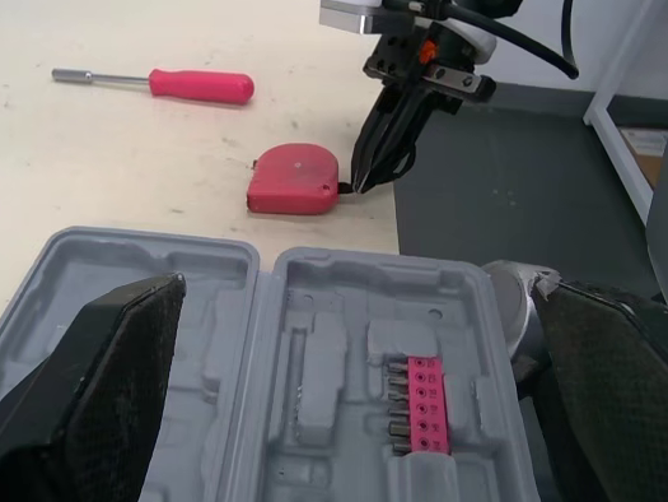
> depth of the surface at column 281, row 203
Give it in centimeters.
32.1 centimeters.
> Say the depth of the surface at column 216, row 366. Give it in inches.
9.3 inches.
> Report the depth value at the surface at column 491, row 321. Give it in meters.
0.263 meters.
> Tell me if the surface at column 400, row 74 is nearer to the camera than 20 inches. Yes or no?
Yes.
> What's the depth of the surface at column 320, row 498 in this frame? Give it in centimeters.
20.7 centimeters.
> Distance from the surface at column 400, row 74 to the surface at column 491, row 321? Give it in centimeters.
14.7 centimeters.
